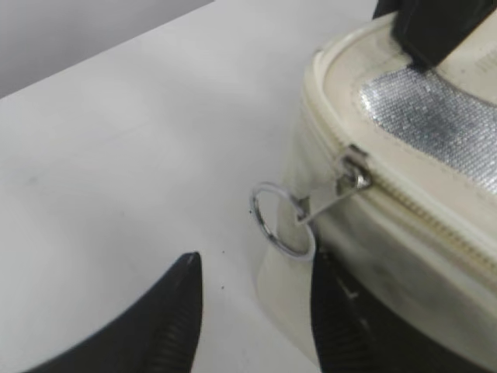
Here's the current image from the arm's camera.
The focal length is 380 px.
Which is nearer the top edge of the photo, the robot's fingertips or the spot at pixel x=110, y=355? The robot's fingertips are closer to the top edge than the spot at pixel x=110, y=355.
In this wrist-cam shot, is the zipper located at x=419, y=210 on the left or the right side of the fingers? Right, I think.
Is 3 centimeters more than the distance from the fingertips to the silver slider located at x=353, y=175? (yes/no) no
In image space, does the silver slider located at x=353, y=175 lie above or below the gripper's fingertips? The silver slider located at x=353, y=175 appears above the gripper's fingertips in the frame.
